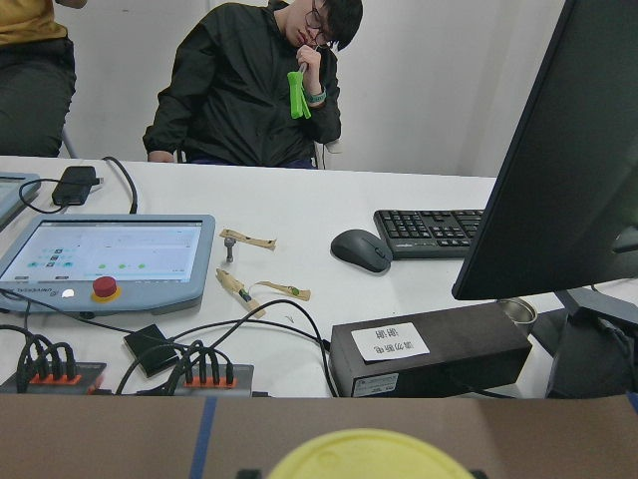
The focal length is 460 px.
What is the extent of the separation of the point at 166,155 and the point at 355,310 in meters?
0.922

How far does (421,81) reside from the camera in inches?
85.91

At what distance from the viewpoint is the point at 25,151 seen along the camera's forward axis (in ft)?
3.441

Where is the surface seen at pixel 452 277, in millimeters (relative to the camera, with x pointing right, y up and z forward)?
(216, -65, 754)

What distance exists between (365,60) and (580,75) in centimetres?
188.5

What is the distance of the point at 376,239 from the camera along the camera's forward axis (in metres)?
0.772

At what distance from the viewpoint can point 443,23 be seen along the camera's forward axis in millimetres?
2043

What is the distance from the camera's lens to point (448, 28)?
6.752 feet

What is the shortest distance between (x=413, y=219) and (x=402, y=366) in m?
0.407

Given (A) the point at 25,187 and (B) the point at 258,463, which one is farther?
(A) the point at 25,187

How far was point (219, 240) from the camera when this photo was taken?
0.789m

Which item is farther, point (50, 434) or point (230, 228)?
point (230, 228)

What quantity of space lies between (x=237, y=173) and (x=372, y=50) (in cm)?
136.1

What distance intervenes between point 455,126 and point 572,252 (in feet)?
6.433

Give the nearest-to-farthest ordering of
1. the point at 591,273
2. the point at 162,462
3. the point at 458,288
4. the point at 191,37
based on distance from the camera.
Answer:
1. the point at 162,462
2. the point at 458,288
3. the point at 591,273
4. the point at 191,37

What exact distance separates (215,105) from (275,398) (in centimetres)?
121.2

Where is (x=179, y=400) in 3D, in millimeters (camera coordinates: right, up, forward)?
(-125, -144, 409)

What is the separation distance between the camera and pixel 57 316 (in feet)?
2.024

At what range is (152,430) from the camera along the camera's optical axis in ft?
1.258

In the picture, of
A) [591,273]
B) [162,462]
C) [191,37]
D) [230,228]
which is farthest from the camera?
[191,37]

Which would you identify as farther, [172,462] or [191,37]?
[191,37]

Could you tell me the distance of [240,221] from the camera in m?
0.845

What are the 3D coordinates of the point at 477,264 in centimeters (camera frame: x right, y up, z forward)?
(16.0, -2.7, 46.9)
